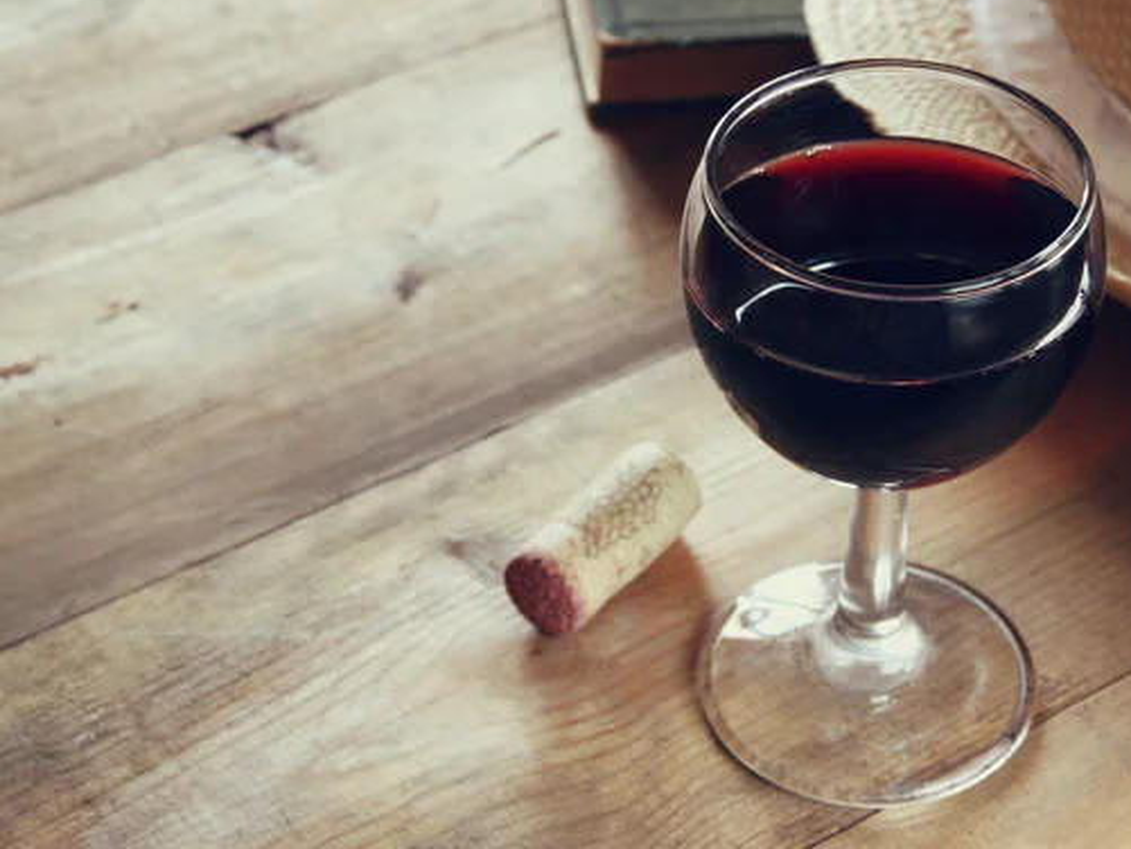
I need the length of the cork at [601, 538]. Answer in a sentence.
It's 0.043 m long.
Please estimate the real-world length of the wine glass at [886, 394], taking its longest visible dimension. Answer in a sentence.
My estimate is 0.128 m.
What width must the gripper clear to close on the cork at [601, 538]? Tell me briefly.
roughly 0.019 m
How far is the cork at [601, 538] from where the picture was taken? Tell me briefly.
About 0.552 m from the camera.
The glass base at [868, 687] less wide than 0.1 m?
yes
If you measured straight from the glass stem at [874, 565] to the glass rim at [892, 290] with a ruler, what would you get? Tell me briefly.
approx 0.095 m
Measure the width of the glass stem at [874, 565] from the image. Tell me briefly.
Something like 0.011 m.
